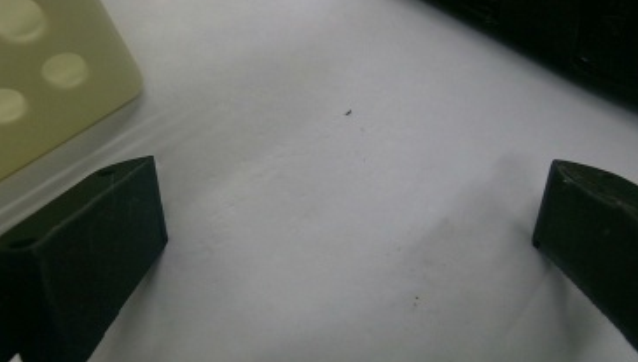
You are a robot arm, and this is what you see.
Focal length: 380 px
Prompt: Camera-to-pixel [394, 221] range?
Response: Approx. 98 mm

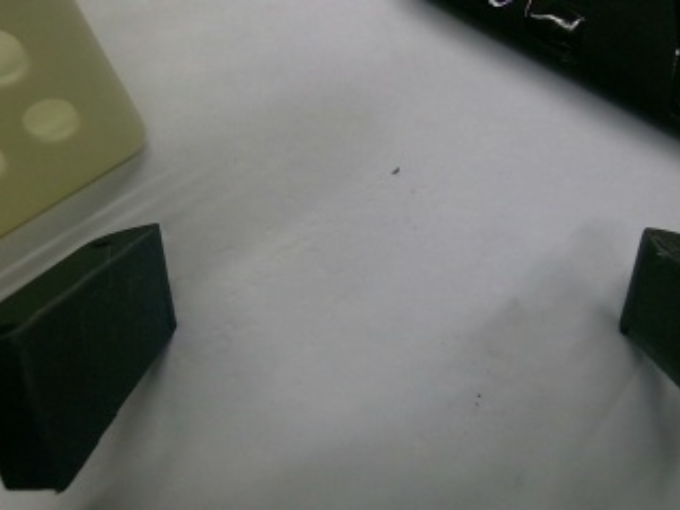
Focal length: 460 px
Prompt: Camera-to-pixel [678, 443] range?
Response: Approx. 84 mm

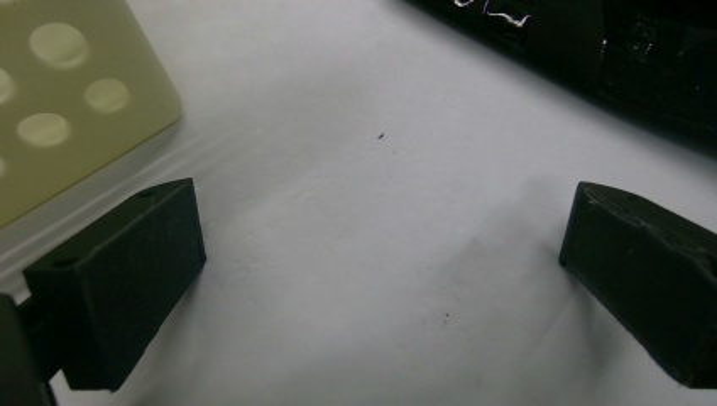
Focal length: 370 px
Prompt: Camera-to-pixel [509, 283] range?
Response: Approx. 94 mm

